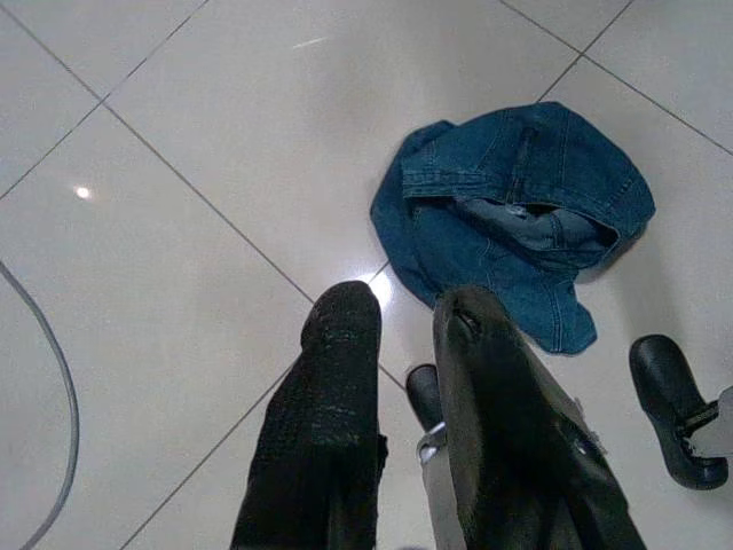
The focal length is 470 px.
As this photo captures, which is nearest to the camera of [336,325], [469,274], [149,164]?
[336,325]

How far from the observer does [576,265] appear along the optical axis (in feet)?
2.124

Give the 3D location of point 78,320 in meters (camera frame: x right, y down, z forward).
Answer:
(-0.479, 0.073, 0.761)

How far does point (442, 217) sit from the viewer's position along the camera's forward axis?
0.680m

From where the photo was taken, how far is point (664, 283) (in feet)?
2.245

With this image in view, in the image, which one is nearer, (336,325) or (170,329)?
(336,325)

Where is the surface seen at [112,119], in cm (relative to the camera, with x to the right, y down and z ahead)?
(-46.0, -27.7, 82.7)

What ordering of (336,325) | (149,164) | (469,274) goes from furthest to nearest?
1. (149,164)
2. (469,274)
3. (336,325)

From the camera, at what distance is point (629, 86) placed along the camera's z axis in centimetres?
74.3

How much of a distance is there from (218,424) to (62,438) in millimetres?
255

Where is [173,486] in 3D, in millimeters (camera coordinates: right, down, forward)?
(-294, 314, 693)

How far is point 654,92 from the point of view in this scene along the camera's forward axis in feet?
2.419

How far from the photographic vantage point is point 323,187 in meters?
0.756

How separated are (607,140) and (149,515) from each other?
2.815 feet

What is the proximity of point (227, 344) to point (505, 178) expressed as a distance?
1.612 feet

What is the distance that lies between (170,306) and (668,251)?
76.9 centimetres

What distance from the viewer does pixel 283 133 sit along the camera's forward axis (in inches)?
30.87

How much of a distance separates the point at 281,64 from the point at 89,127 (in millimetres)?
361

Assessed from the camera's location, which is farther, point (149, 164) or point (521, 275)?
point (149, 164)

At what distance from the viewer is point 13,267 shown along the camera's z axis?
793 millimetres

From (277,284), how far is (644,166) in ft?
1.951

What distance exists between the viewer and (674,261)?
0.688 metres
